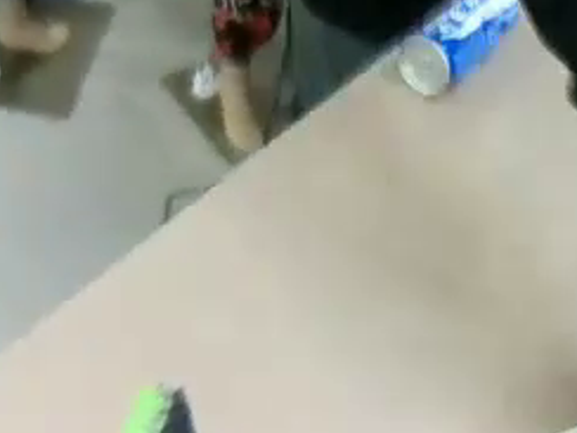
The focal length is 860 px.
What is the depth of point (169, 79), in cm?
189.1
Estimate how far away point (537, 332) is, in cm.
58.7
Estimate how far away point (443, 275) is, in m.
0.599
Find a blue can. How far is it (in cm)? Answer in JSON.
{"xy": [457, 41], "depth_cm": 69.9}
